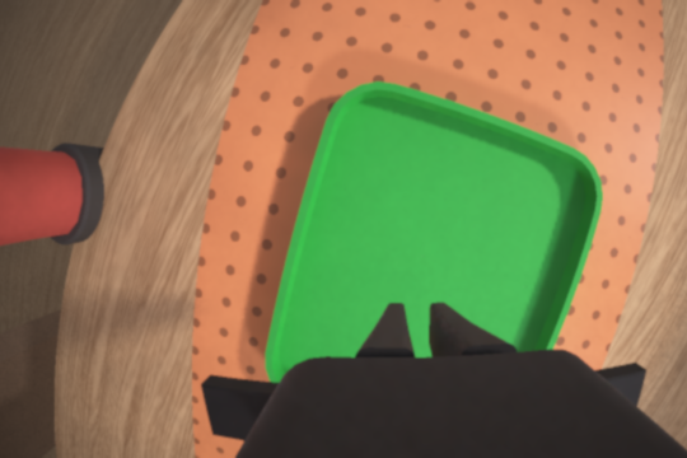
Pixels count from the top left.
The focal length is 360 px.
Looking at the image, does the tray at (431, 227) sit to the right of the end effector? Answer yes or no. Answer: Yes.
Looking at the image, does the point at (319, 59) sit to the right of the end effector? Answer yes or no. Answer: No.
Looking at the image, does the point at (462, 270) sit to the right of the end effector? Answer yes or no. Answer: Yes.
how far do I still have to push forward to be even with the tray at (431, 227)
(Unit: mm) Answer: 103mm.
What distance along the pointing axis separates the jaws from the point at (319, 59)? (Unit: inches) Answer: 4.1in.
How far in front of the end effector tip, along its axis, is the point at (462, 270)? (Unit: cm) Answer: 10.3cm.
